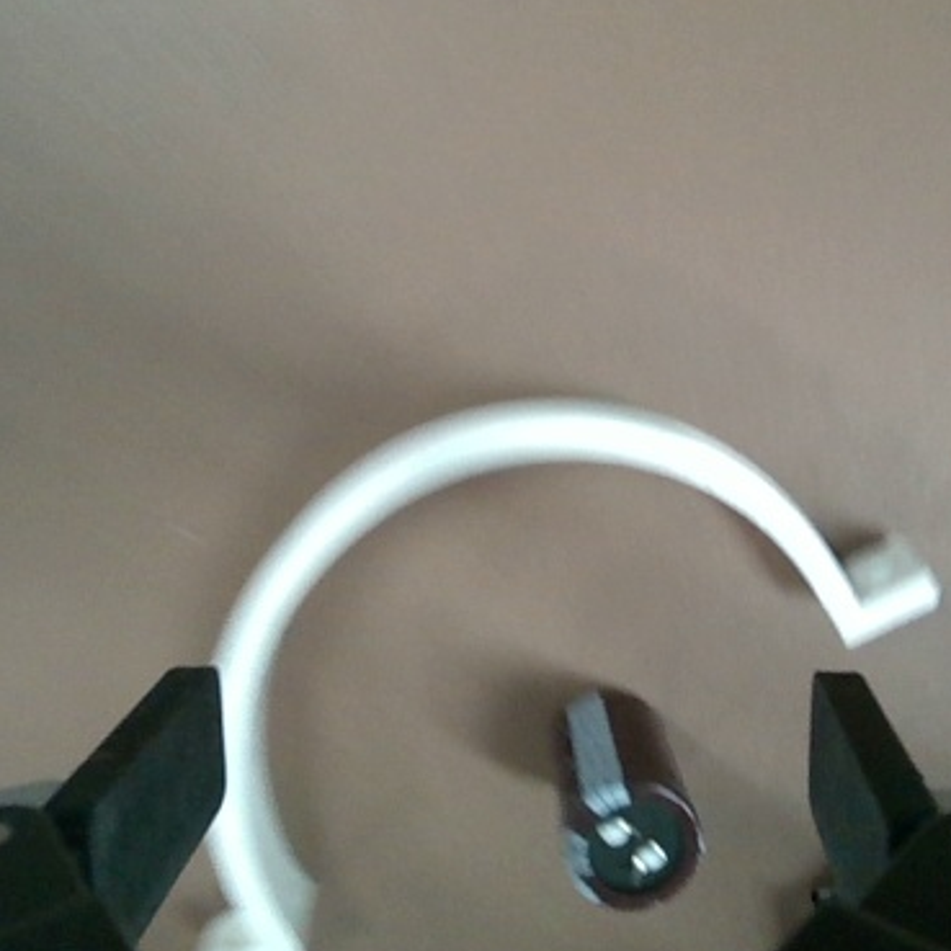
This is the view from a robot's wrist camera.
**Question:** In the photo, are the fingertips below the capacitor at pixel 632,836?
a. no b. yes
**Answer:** a

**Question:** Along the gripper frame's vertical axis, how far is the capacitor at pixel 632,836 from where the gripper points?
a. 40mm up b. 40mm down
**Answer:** b

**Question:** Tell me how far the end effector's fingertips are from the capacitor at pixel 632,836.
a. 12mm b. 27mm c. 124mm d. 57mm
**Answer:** d

